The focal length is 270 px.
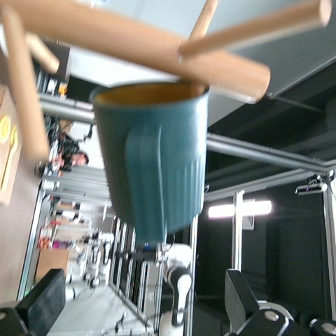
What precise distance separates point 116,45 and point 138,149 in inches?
2.34

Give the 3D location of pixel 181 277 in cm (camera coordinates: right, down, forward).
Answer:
(5.8, 49.3, 121.3)

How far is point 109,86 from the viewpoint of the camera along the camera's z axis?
20.5 centimetres

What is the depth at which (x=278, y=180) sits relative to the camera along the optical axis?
53.58 inches

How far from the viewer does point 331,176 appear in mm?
1091

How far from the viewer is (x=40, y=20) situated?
0.449ft

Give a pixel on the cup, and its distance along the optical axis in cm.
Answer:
(154,160), 15.8 cm

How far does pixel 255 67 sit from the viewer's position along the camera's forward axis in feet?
0.599

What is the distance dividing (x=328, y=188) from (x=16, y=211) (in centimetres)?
127.6

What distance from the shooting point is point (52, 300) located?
0.426ft

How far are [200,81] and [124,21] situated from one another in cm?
5.8

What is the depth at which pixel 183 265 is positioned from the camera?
1.288m

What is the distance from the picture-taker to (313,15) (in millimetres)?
103

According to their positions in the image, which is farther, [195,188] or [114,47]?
[195,188]

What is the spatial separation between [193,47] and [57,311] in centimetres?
15.8

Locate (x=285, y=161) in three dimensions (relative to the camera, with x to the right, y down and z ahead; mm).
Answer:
(451, -26, 1048)

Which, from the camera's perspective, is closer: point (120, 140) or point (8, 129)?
point (120, 140)

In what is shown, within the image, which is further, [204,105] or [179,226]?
[179,226]
